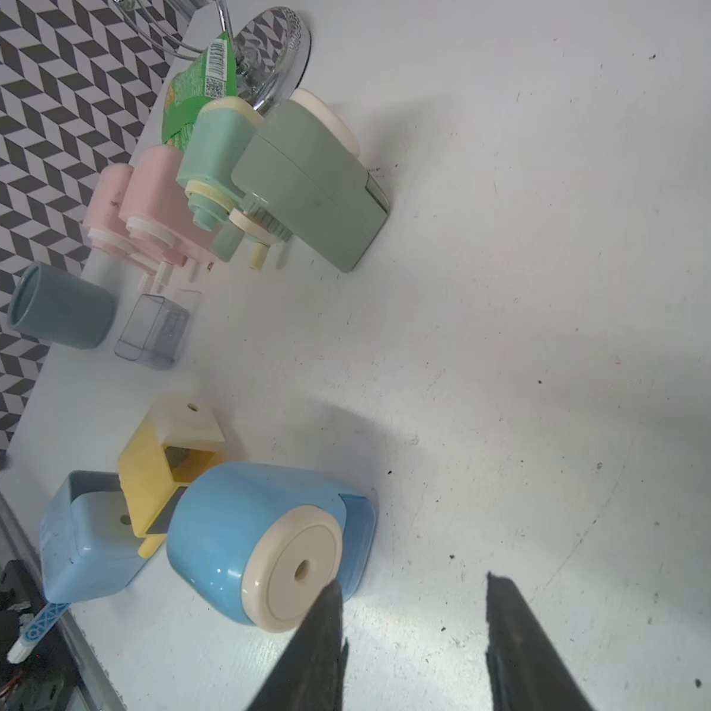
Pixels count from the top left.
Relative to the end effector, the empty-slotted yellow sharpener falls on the left.
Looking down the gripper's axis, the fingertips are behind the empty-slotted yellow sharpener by 14 cm.
